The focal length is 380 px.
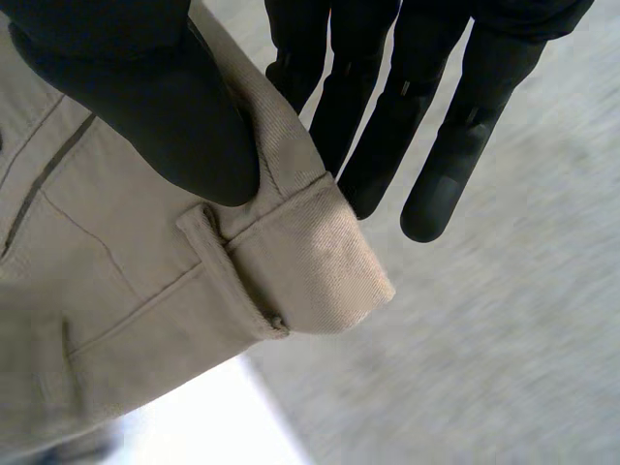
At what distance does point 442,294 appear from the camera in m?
0.546

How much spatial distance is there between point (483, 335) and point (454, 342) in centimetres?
4.1

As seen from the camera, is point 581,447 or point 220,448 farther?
point 581,447

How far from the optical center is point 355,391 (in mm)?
556

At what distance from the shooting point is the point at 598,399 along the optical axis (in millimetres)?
515

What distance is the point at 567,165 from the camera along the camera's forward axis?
1.748ft

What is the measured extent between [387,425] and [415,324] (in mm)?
153

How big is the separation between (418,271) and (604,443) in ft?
1.097

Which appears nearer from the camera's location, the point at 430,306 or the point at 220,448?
the point at 220,448

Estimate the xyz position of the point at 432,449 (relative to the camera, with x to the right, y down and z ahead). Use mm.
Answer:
(179, 313, 539)

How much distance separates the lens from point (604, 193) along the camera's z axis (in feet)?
1.723

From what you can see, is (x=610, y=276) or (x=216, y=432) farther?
(x=610, y=276)

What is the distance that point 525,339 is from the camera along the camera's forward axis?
0.530 metres

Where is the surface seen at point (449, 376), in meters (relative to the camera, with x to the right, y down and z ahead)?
(0.203, 0.209, 0.541)

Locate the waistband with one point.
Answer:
[291,263]

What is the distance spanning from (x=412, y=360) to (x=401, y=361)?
0.015 meters

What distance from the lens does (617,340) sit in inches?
20.29

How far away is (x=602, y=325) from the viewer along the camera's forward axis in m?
0.519
